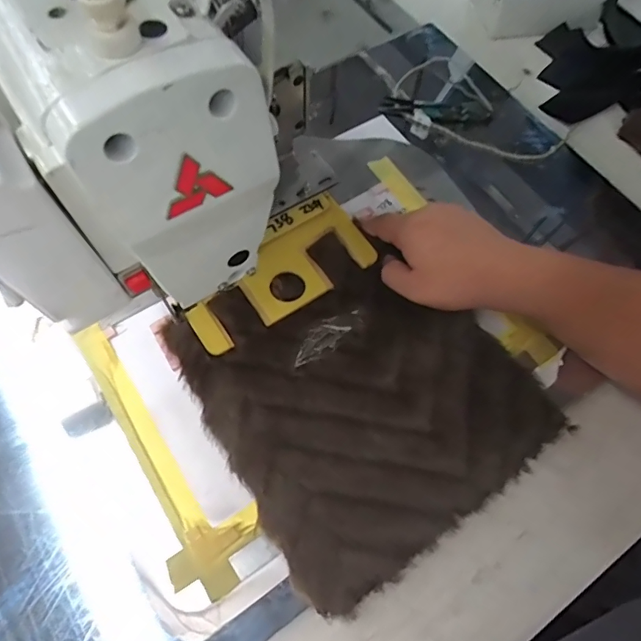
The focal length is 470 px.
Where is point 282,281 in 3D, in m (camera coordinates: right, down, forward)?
(-0.034, -0.036, 0.435)

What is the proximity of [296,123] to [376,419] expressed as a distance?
29.5cm

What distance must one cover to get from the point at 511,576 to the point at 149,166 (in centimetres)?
38.7

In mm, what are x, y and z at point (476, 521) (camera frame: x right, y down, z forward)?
(127, 164, 387)

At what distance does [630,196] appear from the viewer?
508 mm

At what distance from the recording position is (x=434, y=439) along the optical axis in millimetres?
378

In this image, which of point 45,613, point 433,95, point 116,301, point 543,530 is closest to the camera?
point 116,301

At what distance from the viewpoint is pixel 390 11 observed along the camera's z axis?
2.052 feet

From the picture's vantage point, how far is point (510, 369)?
41.0cm

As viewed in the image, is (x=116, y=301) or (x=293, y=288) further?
(x=293, y=288)

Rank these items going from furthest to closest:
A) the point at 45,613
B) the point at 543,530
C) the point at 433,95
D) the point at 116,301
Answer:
the point at 433,95 → the point at 543,530 → the point at 45,613 → the point at 116,301

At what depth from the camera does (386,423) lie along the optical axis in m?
0.38

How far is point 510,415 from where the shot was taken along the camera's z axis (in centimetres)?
38.9

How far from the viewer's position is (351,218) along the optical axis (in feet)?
1.55

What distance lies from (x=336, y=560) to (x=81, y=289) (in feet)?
0.83

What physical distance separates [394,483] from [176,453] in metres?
0.17

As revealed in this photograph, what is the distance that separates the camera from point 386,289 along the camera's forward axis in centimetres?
43.0

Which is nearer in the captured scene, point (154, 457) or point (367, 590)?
point (367, 590)

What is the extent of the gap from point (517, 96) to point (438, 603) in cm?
54.4

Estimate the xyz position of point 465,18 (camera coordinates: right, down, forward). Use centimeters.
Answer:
(20.4, -42.5, 66.5)

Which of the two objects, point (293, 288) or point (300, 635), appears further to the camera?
point (293, 288)

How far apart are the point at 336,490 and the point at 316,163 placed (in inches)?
12.39

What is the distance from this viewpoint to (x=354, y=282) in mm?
442
